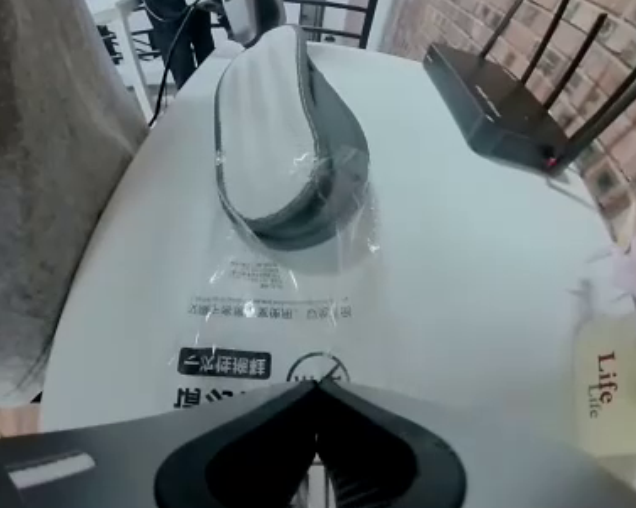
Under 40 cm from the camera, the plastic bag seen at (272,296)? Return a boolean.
True
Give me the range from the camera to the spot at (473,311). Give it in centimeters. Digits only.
17
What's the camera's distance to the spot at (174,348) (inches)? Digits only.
6
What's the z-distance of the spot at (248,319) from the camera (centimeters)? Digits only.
15
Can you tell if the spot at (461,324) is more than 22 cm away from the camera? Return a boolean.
False
